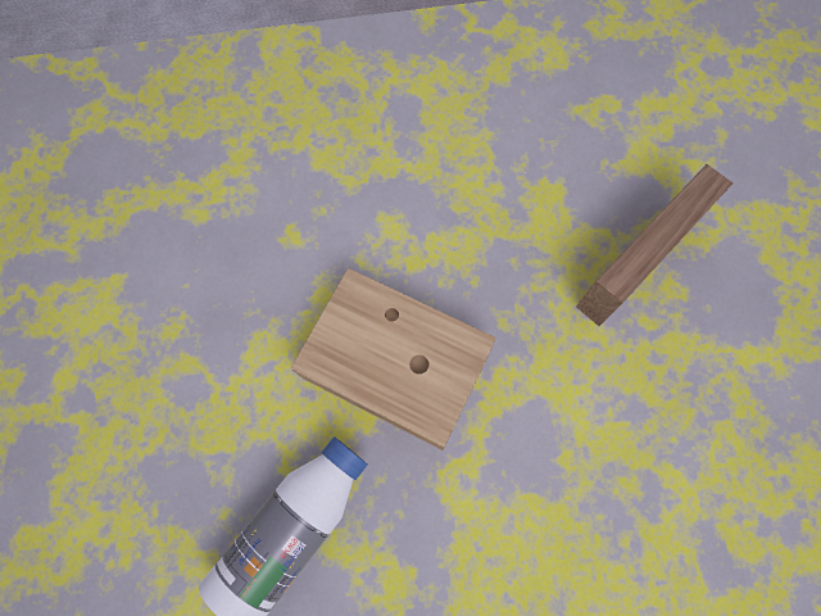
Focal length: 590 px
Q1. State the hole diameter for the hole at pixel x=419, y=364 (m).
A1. 0.013 m

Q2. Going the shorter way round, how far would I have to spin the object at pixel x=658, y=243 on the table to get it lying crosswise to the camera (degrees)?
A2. 45°

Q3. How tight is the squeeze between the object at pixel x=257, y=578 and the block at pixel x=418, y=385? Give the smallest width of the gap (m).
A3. 0.026 m

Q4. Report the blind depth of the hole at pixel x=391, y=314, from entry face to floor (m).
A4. 0.008 m

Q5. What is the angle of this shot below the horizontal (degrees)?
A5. 72°

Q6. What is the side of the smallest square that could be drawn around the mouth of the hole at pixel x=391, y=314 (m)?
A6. 0.010 m

